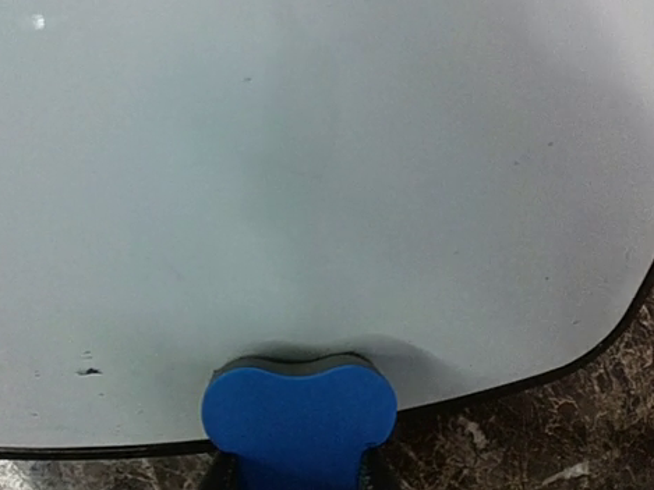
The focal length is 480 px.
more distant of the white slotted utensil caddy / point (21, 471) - Not in this picture.
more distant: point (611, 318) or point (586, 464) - Point (586, 464).
